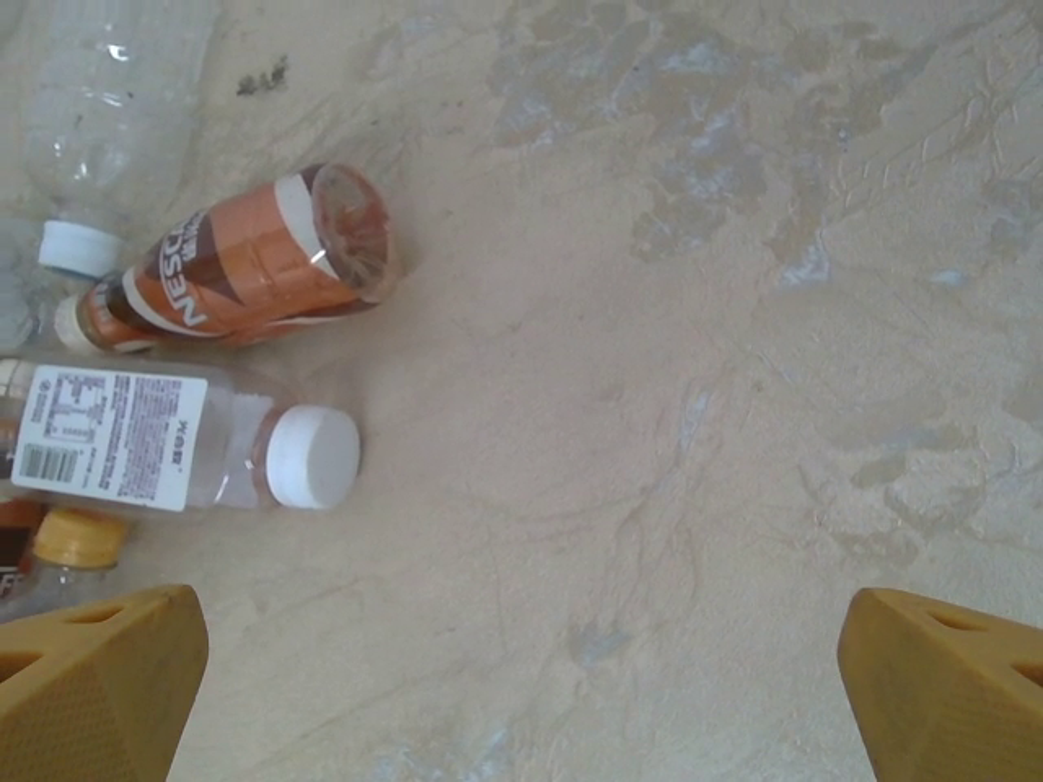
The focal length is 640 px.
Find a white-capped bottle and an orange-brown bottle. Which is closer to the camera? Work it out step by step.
White-capped bottle: pixel (118, 435), depth ≈ 26.1 cm
Orange-brown bottle: pixel (295, 253), depth ≈ 22.8 cm
Comparison: 22.8 < 26.1
Closer to the camera: orange-brown bottle
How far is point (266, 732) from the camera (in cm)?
26.5
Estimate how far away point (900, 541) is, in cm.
21.7
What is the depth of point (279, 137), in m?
0.32
